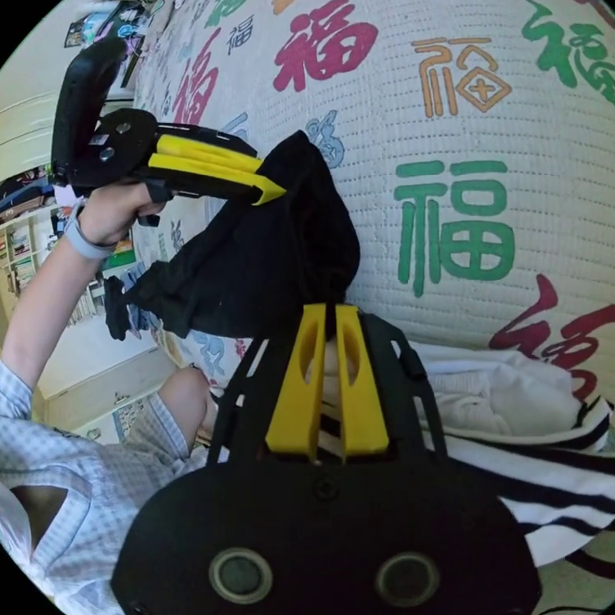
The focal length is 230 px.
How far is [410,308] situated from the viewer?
163 millimetres

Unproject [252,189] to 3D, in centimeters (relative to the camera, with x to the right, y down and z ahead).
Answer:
(-4.4, -9.0, 16.3)

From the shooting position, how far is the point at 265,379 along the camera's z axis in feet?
0.261

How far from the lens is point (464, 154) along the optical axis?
0.103 metres

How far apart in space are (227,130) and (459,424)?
0.346m

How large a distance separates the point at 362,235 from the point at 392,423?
14.0cm

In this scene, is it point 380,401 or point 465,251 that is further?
point 465,251

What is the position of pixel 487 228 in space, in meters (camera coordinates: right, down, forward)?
(0.111, -0.050, 0.111)

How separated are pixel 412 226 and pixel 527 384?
4.72 inches

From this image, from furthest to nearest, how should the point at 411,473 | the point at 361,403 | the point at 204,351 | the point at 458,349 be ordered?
the point at 204,351, the point at 458,349, the point at 361,403, the point at 411,473

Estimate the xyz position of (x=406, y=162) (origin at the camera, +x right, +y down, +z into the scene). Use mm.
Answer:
(64, -98, 128)

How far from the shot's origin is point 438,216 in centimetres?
12.8

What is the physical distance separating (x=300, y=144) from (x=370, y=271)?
0.119m

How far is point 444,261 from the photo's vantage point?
136mm

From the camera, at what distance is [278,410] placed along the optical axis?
6.9 cm

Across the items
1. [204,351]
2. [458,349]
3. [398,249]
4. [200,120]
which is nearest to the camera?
[458,349]

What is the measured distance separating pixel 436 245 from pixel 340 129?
0.377 feet

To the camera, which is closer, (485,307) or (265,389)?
(265,389)

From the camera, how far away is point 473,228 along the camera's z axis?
11.7 cm

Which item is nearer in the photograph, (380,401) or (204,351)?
(380,401)

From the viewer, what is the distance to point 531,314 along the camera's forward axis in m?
0.105

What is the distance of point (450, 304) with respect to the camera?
14.2 cm

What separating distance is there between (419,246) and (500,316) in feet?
0.246
